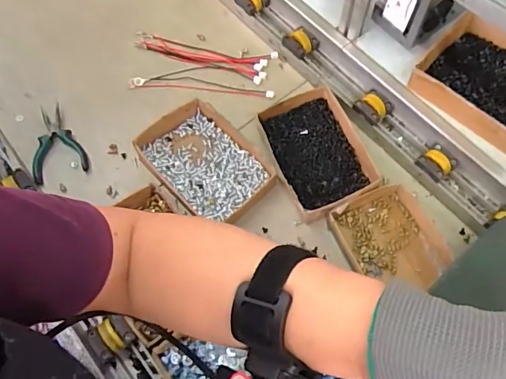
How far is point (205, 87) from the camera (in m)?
0.87
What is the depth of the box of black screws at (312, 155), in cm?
78.4
